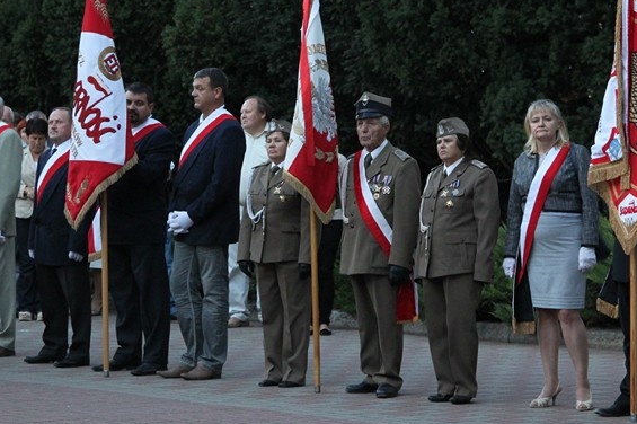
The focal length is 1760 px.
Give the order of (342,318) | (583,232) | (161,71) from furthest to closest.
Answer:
(161,71) → (342,318) → (583,232)

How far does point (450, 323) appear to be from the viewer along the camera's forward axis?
11693mm

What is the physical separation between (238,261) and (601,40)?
4.71 meters

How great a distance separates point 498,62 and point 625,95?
19.1 feet

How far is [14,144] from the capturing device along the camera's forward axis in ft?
48.5

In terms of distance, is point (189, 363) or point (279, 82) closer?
point (189, 363)

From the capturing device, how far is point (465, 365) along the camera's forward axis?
1174cm

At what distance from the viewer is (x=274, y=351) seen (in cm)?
1282

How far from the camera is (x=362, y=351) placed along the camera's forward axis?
12.4 meters

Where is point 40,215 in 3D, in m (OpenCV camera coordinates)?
(-2.26, 0.03, 14.36)

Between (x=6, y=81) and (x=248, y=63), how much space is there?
13.2 ft

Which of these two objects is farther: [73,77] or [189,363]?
[73,77]

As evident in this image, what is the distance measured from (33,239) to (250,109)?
6.80 ft

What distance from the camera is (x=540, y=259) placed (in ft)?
37.2

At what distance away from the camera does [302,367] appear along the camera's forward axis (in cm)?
1273

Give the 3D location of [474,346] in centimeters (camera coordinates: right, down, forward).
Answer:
(104, 90, 1172)

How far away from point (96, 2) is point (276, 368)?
316cm

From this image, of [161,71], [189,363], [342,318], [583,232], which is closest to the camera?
[583,232]

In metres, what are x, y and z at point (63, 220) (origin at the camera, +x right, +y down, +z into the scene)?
(-2.04, 0.07, 14.13)

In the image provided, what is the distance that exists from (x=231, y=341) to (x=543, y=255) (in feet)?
17.9

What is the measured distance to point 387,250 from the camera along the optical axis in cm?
1208

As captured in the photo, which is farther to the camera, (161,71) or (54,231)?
(161,71)

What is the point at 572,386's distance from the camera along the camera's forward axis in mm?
12679
